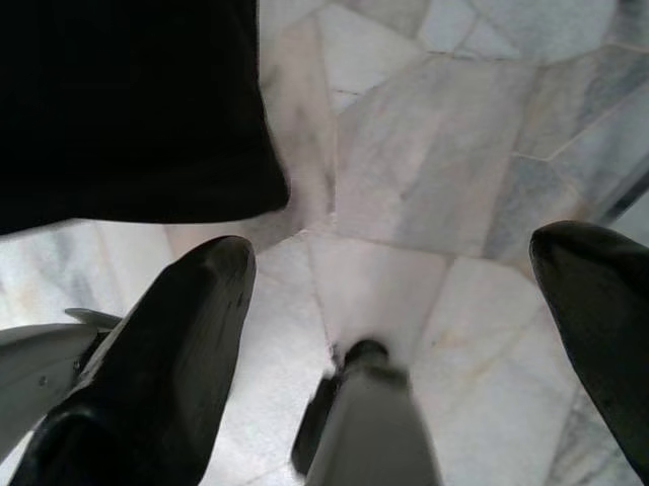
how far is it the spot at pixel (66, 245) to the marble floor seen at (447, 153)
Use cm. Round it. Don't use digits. sixty-three centimetres
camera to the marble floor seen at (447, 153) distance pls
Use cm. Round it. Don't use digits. sixty-four centimetres
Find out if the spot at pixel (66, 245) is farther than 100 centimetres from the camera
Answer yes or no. no
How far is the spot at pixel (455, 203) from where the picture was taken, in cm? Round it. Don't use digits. sixty-three centimetres
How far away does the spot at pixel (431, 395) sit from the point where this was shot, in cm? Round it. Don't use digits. sixty-three centimetres
